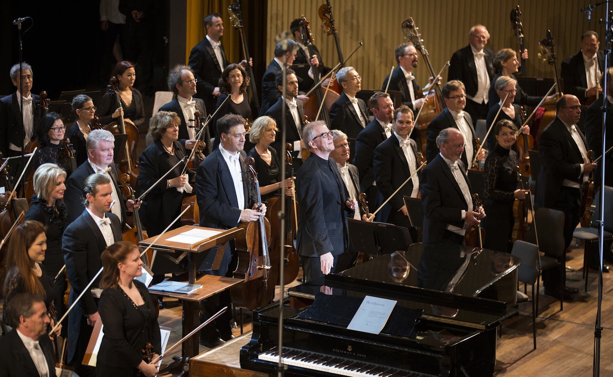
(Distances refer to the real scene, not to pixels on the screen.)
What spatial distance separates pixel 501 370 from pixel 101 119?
4.22 meters

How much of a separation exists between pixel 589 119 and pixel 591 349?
397 cm

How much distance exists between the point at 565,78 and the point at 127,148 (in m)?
6.14

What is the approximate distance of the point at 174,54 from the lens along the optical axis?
16.7 meters

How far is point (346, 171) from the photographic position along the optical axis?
10.6 m

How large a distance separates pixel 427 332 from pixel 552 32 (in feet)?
47.3

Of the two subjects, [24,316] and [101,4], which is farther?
[101,4]

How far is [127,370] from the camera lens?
7059 mm

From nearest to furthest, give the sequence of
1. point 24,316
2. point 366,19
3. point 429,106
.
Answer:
point 24,316
point 429,106
point 366,19

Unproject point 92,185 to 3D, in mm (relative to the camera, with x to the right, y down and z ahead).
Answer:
(-1057, -15, 7953)

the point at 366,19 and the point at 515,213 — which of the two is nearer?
the point at 515,213

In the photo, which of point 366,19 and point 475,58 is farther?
point 366,19

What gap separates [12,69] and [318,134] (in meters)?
3.79

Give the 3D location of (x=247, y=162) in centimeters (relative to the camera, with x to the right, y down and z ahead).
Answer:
(-36, -16, 982)

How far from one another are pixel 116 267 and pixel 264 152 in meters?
4.08

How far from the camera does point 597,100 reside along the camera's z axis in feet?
45.4

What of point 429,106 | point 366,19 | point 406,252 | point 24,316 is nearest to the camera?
point 24,316

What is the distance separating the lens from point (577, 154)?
40.2ft

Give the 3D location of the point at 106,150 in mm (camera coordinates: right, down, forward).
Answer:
(-1156, -222, 9320)

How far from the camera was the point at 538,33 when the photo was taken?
2061 centimetres

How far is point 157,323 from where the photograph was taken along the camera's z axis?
24.4 ft

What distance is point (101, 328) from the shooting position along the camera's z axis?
23.7ft

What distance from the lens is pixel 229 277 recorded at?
924 centimetres
